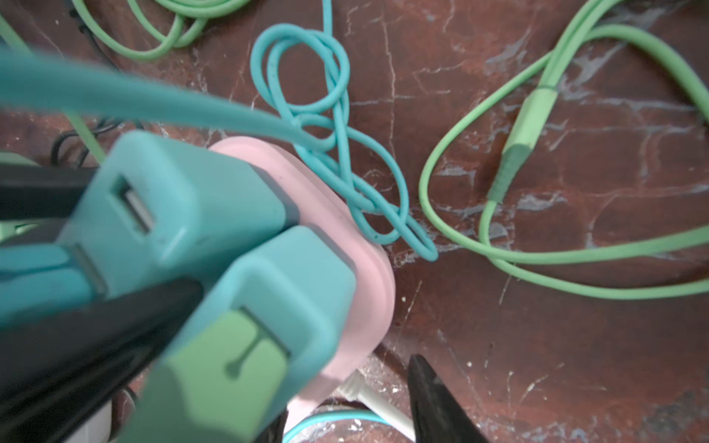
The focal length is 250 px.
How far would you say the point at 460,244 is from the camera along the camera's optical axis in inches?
4.44

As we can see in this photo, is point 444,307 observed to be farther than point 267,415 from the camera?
Yes

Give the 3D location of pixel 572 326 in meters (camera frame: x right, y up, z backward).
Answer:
(0.098, -0.042, -0.107)

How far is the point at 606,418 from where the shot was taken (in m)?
0.108

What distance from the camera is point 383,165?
0.383ft

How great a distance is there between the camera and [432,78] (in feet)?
0.362

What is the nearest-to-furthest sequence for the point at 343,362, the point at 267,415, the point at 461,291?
the point at 267,415, the point at 343,362, the point at 461,291

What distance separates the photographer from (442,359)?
0.118 m

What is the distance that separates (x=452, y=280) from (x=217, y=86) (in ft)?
0.479

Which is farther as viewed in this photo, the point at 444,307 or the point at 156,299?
the point at 444,307

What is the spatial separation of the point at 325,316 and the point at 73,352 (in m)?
0.038

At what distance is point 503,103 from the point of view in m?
0.106

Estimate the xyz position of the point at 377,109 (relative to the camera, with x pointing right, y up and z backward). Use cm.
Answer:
(1.5, 4.9, -11.5)

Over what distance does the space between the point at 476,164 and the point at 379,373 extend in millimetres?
103

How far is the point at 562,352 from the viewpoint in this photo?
109 mm

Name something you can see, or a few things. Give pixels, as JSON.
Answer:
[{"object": "green connector", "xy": [230, 364]}]

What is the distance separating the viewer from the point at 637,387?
10.5 cm

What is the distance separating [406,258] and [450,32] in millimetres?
95
